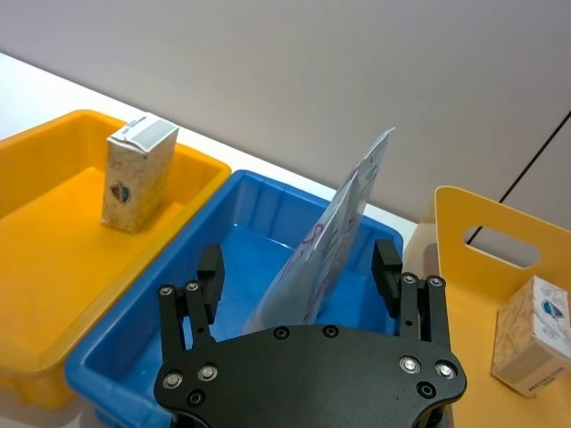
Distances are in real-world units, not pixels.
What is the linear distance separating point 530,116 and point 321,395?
0.439 m

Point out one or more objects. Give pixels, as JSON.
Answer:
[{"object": "pale blue-grey pouch", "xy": [343, 223]}]

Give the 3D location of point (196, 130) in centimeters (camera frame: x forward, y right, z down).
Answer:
(54.5, -14.1, -12.8)

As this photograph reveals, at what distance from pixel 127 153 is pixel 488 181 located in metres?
0.430

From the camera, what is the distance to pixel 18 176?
12.52 inches

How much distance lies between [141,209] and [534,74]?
17.23 inches

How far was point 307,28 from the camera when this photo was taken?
42.2 cm

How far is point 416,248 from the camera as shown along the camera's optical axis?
12.66 inches

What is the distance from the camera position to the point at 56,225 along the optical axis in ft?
1.066

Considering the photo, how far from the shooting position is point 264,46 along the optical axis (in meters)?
0.448

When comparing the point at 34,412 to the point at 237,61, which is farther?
the point at 237,61

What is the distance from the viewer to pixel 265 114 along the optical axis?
498mm

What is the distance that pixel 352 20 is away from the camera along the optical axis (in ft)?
1.321

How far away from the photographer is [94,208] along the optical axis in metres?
0.352

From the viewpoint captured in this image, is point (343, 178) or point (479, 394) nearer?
point (479, 394)

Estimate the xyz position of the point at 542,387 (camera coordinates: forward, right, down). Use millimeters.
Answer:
(304, 224, 153)

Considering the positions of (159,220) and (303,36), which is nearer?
(159,220)

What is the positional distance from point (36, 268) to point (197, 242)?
0.446 ft
